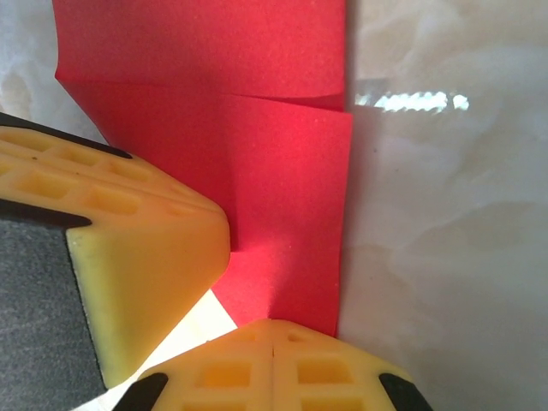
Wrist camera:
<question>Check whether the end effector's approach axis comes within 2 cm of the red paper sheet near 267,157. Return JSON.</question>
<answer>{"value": false}</answer>
